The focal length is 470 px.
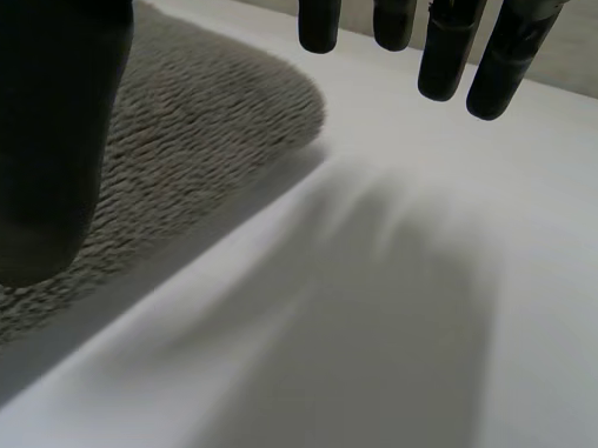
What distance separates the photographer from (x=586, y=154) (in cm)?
40.2

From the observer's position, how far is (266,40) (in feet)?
1.787

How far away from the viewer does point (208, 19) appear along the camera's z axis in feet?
1.952

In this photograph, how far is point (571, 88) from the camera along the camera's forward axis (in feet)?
1.818

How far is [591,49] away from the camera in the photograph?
530mm

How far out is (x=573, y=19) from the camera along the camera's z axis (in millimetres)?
525
